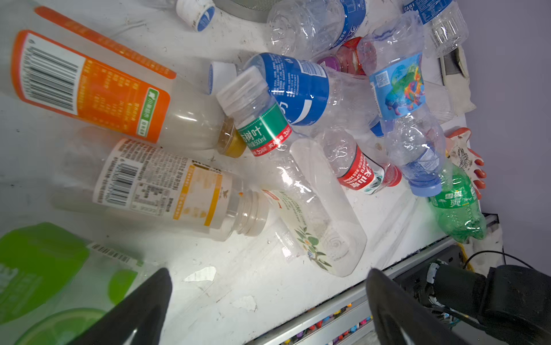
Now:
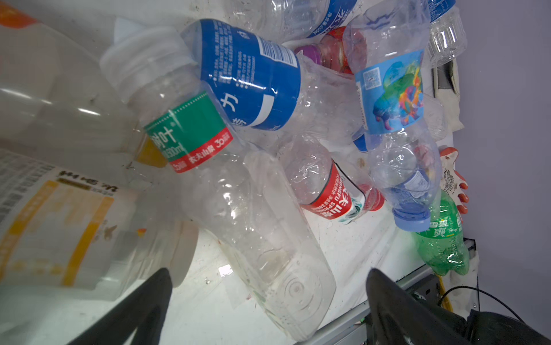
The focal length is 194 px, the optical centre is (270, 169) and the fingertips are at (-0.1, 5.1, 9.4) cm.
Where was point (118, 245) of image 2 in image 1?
[231, 201]
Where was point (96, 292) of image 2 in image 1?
[220, 230]
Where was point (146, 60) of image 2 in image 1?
[246, 89]
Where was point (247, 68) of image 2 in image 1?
[294, 83]
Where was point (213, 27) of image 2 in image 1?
[270, 59]
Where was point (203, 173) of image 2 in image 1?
[274, 155]
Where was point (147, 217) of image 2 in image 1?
[240, 186]
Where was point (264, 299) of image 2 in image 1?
[313, 250]
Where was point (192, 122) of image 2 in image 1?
[270, 122]
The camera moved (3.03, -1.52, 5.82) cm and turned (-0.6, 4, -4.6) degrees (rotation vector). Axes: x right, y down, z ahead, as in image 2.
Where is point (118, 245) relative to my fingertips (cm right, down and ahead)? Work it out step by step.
Match in image 1: (231, 201)
Lens distortion: small
Without the rotation = (231, 201) rotated by (0.6, -4, 4.6) degrees = (214, 196)
Parallax in x = 214 - 118 = 96 px
Pixels from centre = 214 - 270 = -56 px
Depth = (focal length * move right - pixels from centre * move ahead) / parallax = (194 * 3.03 - (-56) * 5.82) / 96 = (587.82 - (-325.92)) / 96 = 913.74 / 96 = 9.5 cm
Right of the camera: about -7.4 cm
Down from the camera: about 3.5 cm
From the fingertips = (right, down, depth) - fingertips = (-7.4, 3.5, 9.5) - (-0.1, 5.1, 9.4) = (-7.3, -1.6, 0.1) cm
Would the fingertips close on that exact spot? no
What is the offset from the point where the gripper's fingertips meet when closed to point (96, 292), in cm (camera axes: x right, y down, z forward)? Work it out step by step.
Match in image 1: (220, 230)
Lens distortion: small
Without the rotation = (220, 230) rotated by (0.6, -4, 4.6) degrees = (201, 224)
Parallax in x = 201 - 96 = 105 px
Pixels from centre = 201 - 270 = -69 px
Depth = (focal length * move right - pixels from centre * move ahead) / parallax = (194 * 3.03 - (-69) * 5.82) / 105 = (587.82 - (-401.58)) / 105 = 989.4 / 105 = 9.4 cm
Right of the camera: about -8.5 cm
Down from the camera: about 5.6 cm
From the fingertips = (right, down, depth) - fingertips = (-8.5, 5.6, 9.4) - (-0.1, 5.1, 9.4) = (-8.4, 0.5, 0.0) cm
Would the fingertips close on that exact spot? no
